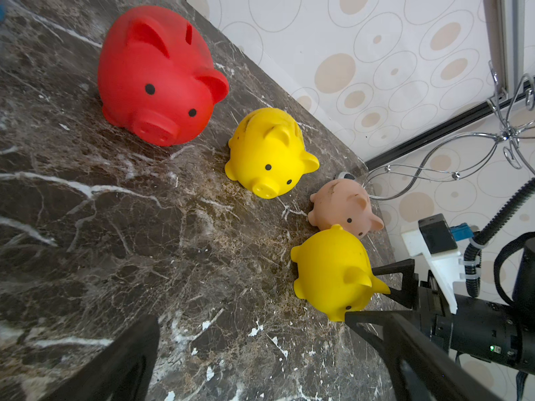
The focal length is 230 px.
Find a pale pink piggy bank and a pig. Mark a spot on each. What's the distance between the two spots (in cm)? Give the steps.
Pale pink piggy bank: pixel (342, 199), depth ≈ 38.2 cm
Pig: pixel (270, 160), depth ≈ 26.5 cm
Gap across the image ≈ 13.0 cm
Depth gap = 38.2 − 26.5 = 11.7 cm
Distance = √(gap across the image² + depth gap²) = √(13.0² + 11.7²) = 17.5 cm
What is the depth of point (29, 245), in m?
0.158
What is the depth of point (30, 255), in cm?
15.7
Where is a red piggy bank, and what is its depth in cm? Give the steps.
Position in the image: (161, 85)
Edges: (133, 132), (188, 21)
Apparent span = √((188 − 133)² + (132 − 21)²) = 124 px
True span ≈ 10.6 cm
Depth = focal length × true span / apparent span = 230 × 10.6 / 124 = 19.7 cm
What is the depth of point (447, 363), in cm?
6.8
